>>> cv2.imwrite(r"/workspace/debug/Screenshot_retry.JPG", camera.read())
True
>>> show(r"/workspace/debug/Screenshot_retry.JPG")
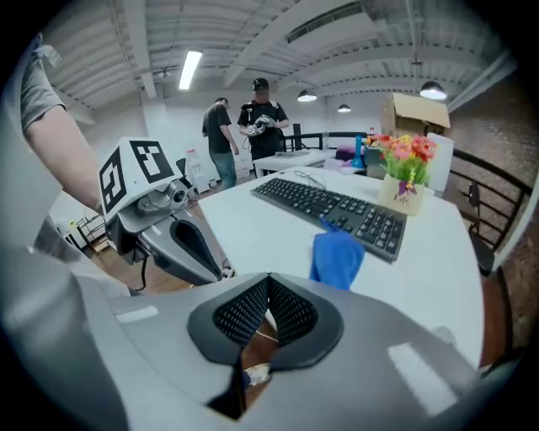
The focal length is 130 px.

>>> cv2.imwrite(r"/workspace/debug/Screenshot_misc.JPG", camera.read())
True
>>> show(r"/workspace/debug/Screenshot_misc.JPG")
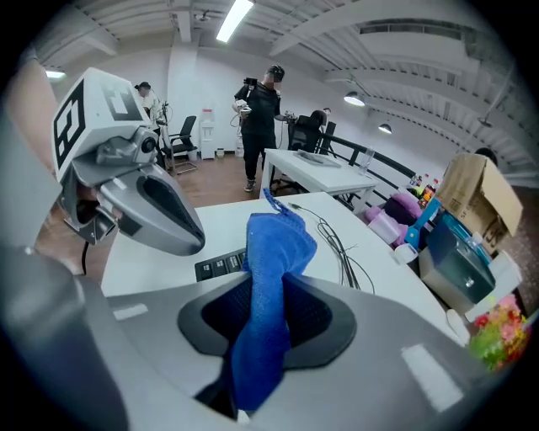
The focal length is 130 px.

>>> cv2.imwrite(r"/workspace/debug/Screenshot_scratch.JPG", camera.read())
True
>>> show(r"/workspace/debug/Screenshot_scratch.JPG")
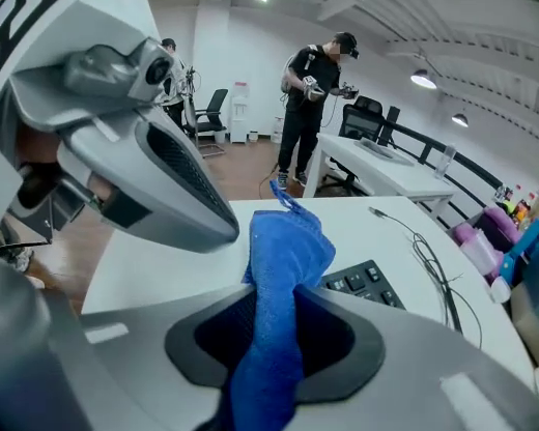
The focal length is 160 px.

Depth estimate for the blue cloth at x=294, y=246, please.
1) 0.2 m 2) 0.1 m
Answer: 2) 0.1 m
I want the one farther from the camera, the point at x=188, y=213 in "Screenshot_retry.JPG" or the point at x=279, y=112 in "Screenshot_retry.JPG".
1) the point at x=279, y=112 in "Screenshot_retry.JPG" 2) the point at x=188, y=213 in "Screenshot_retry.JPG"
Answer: 1) the point at x=279, y=112 in "Screenshot_retry.JPG"
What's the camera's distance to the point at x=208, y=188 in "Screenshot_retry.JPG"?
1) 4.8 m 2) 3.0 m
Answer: 2) 3.0 m
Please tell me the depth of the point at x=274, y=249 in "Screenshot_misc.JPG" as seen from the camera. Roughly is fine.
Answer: 0.1 m
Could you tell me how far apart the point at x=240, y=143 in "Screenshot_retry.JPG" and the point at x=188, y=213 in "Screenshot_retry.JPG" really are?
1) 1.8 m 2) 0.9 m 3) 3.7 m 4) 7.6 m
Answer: 3) 3.7 m
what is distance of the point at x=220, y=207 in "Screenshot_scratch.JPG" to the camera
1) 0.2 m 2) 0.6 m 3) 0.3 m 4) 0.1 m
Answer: 4) 0.1 m
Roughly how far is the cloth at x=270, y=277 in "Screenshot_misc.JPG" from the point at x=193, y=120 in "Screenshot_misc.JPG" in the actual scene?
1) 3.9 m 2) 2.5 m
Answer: 2) 2.5 m
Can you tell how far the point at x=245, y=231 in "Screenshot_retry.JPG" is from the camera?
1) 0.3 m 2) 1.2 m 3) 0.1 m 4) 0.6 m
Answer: 1) 0.3 m
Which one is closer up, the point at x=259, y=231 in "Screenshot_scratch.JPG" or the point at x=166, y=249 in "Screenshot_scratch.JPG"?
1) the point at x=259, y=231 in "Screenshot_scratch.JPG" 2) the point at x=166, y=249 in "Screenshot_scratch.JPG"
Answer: 1) the point at x=259, y=231 in "Screenshot_scratch.JPG"
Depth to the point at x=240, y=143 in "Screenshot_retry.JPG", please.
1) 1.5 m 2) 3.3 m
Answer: 2) 3.3 m
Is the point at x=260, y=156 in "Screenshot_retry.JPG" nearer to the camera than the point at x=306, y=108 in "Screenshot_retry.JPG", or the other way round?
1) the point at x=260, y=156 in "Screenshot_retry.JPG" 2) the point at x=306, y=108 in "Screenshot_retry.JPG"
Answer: 1) the point at x=260, y=156 in "Screenshot_retry.JPG"
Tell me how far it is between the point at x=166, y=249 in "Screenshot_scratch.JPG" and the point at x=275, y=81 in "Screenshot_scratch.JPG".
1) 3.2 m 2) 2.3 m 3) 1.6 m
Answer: 1) 3.2 m
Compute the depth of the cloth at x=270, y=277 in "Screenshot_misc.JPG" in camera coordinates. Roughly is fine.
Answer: 0.1 m
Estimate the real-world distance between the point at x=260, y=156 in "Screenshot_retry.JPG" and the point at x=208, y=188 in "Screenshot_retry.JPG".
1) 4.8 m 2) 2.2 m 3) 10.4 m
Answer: 2) 2.2 m
